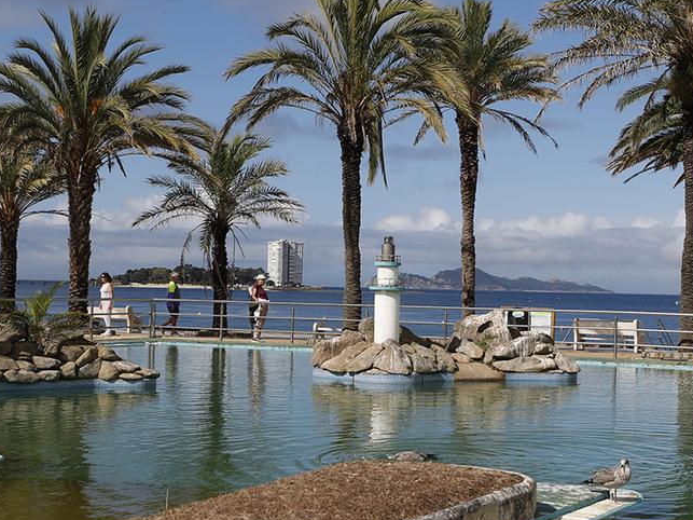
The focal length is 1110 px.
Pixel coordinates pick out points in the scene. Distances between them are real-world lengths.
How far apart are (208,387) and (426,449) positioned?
304 inches

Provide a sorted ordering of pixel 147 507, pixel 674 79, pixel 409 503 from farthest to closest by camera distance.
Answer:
pixel 674 79, pixel 147 507, pixel 409 503

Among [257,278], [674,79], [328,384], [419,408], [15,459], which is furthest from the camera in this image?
[257,278]

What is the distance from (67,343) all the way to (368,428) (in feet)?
24.4

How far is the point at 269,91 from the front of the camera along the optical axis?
93.9 feet

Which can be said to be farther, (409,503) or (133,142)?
(133,142)

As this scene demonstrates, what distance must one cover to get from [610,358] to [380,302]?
7812mm

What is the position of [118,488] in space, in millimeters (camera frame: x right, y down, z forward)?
(-2060, 2068, 10340)

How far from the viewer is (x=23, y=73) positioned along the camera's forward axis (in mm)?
30177

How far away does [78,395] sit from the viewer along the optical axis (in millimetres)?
18322

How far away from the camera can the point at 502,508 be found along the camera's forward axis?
8336 mm

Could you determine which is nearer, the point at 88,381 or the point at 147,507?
the point at 147,507

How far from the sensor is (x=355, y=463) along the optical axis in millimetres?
9292

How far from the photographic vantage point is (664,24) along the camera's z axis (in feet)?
85.5

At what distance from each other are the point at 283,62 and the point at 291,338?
24.9 feet

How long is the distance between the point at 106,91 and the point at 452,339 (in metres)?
12.8

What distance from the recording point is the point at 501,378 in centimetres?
2147

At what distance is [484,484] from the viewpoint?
8525 mm

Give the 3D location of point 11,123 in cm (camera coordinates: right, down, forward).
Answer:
(-875, -359, 2997)

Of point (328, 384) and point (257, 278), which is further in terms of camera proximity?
point (257, 278)

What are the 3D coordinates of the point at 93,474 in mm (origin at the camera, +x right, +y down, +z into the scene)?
(-2448, 2079, 11099)

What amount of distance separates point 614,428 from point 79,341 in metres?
9.83

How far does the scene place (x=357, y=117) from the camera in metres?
28.3
